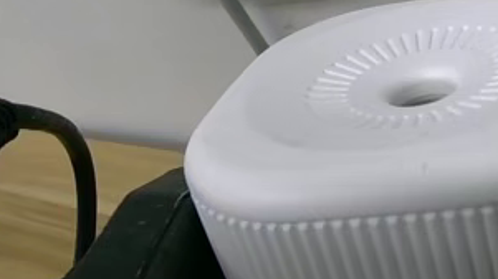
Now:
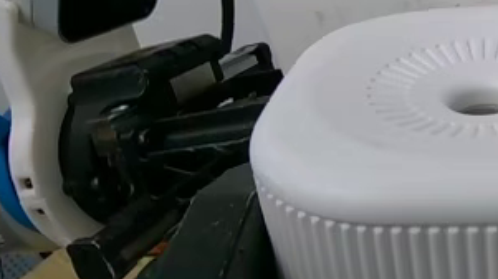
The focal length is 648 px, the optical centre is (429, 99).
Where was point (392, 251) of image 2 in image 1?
moved
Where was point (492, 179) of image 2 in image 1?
moved
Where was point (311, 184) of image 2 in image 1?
moved
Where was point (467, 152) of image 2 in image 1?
moved
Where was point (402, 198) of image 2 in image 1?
moved
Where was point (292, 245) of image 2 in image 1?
on the gripper
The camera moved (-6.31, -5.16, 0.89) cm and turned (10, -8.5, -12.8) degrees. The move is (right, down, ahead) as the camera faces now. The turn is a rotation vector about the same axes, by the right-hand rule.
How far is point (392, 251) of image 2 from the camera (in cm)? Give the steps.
In image 1: it moved, so can't triangulate
Depth by eye ≈ 6.4 cm
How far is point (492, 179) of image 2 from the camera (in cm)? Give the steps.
In image 1: it moved, so can't triangulate
Depth by eye ≈ 6.2 cm
